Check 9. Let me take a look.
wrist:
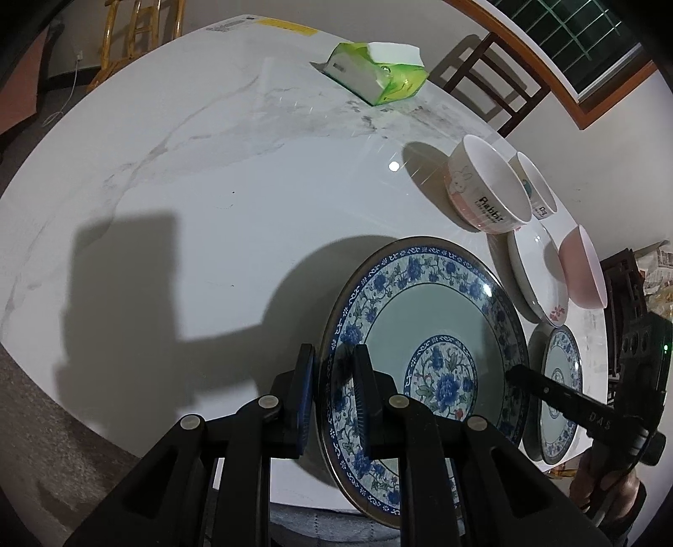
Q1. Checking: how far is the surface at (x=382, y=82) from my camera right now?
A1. 24.0 centimetres

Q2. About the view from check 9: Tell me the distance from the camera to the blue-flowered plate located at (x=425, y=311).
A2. 16.5 centimetres

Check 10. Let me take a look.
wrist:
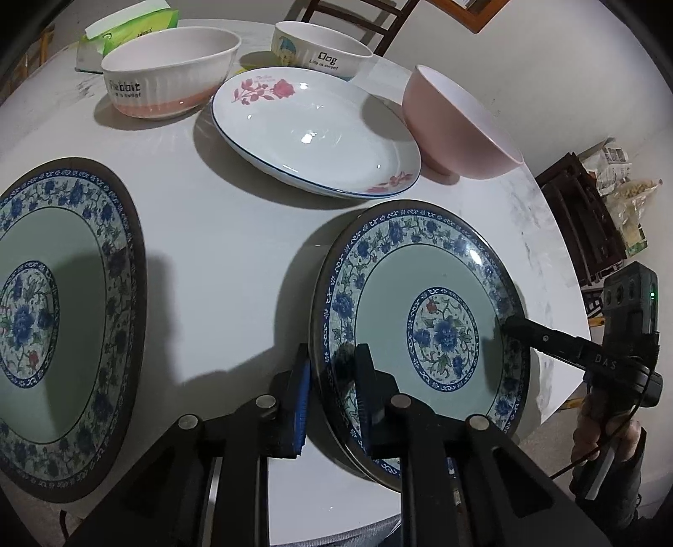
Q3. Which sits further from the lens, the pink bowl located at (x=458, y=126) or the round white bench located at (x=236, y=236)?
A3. The pink bowl

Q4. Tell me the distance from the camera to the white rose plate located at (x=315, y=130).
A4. 19.7 centimetres

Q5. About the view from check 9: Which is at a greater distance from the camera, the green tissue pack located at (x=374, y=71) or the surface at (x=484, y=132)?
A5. The surface at (x=484, y=132)

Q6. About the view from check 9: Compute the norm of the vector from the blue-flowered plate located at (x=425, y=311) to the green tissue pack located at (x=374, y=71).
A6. 28.7 centimetres

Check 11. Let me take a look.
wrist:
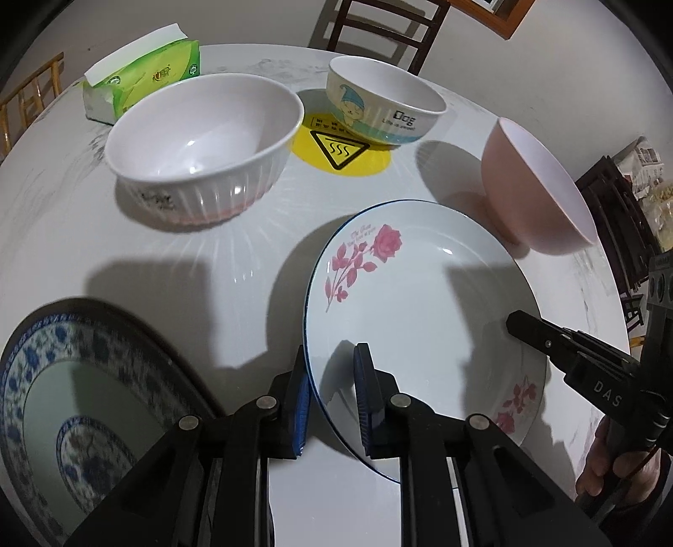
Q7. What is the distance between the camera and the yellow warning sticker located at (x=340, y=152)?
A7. 20.0 centimetres

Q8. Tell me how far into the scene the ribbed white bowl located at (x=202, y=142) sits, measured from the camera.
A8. 15.2 centimetres

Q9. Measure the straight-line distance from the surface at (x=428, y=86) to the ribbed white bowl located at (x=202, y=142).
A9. 22.2 centimetres

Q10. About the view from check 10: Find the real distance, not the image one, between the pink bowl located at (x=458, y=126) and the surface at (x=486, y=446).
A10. 21.9 centimetres

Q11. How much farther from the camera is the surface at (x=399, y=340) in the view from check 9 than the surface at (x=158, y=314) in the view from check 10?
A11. 4.8 centimetres

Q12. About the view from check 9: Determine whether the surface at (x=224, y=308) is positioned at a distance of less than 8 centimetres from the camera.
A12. Nope

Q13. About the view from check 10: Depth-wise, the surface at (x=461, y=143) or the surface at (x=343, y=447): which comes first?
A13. The surface at (x=343, y=447)

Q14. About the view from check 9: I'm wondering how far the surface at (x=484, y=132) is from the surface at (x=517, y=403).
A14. 52.9 centimetres

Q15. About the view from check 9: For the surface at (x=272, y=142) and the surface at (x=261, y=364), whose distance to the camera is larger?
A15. The surface at (x=272, y=142)

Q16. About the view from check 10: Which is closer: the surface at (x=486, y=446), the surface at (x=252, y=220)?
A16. The surface at (x=486, y=446)

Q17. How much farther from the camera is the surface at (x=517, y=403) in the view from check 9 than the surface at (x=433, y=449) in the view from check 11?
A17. 10.7 centimetres

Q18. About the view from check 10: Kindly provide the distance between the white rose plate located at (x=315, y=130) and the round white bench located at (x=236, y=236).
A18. 13.1 centimetres

